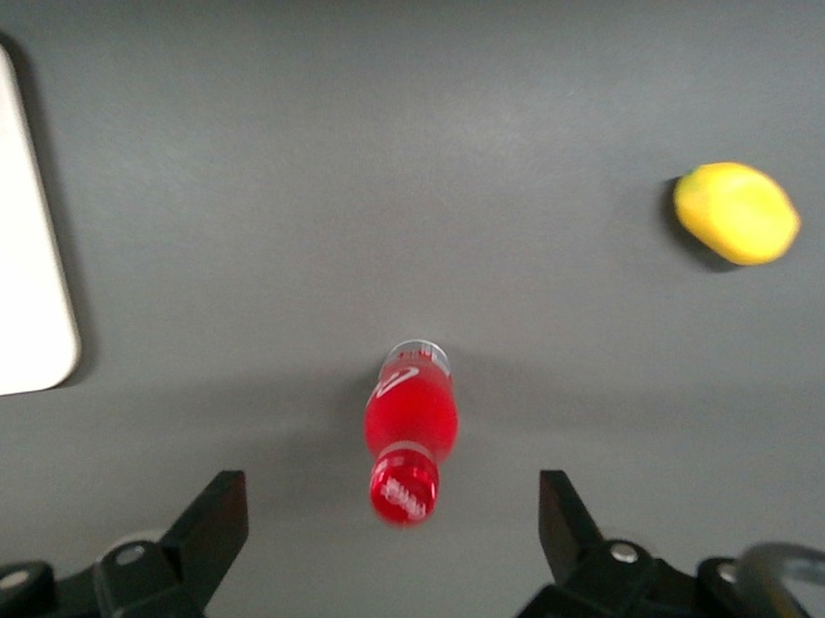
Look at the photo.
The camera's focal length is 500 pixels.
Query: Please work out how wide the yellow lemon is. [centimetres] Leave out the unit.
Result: 5.5
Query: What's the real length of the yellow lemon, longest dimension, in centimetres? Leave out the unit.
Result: 8.0
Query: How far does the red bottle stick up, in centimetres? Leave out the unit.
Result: 18.5
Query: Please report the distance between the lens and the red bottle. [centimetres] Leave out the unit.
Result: 23.2
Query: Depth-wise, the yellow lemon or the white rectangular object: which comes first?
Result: yellow lemon
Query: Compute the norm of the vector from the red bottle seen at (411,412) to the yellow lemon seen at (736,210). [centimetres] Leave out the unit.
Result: 25.0
